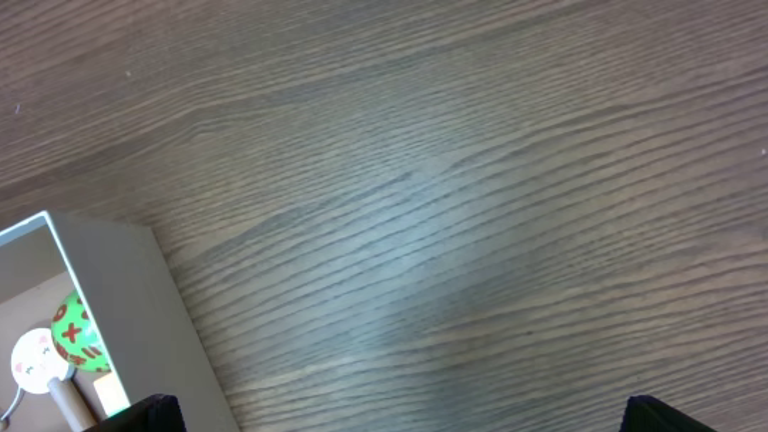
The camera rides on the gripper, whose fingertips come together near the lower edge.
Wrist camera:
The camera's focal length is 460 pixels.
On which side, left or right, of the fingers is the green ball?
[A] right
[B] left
[B] left
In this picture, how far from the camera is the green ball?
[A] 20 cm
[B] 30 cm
[B] 30 cm
